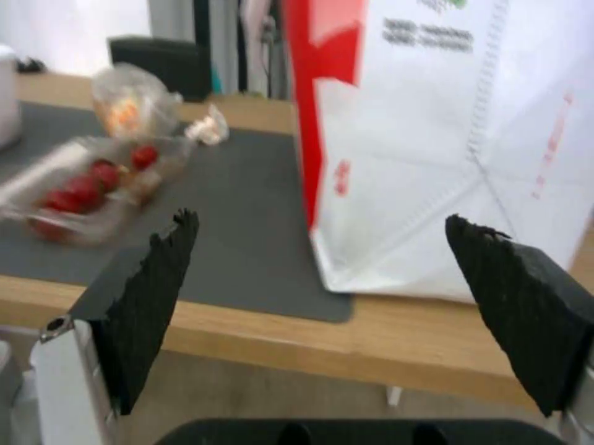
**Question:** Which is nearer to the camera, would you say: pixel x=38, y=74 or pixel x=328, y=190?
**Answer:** Pixel x=328, y=190

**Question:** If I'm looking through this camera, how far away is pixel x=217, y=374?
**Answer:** About 1.150 m

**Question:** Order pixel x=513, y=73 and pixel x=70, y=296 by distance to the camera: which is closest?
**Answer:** Pixel x=513, y=73

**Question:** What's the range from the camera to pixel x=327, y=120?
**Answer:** About 0.240 m

